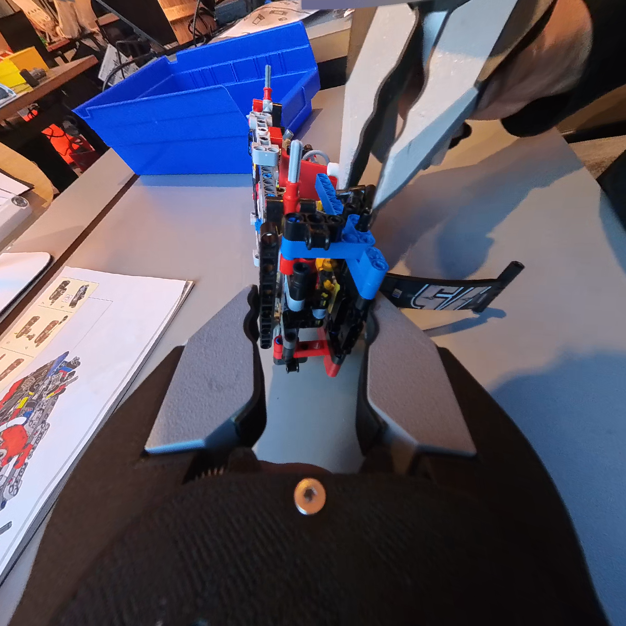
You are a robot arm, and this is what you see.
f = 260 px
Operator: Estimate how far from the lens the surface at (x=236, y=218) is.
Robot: about 0.317 m
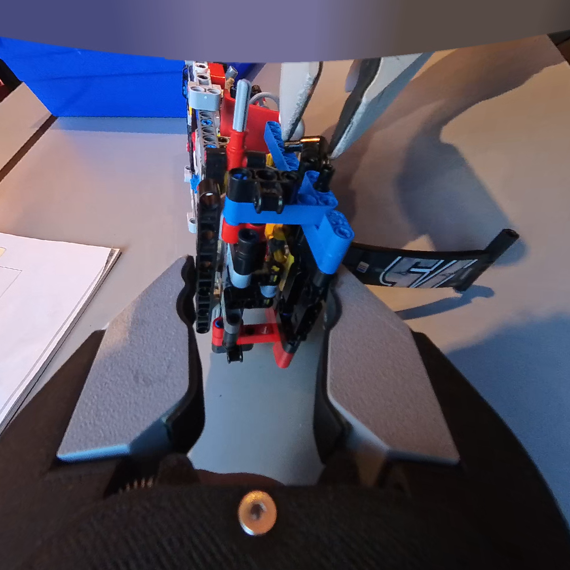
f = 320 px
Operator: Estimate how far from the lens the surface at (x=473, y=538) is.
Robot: about 0.051 m
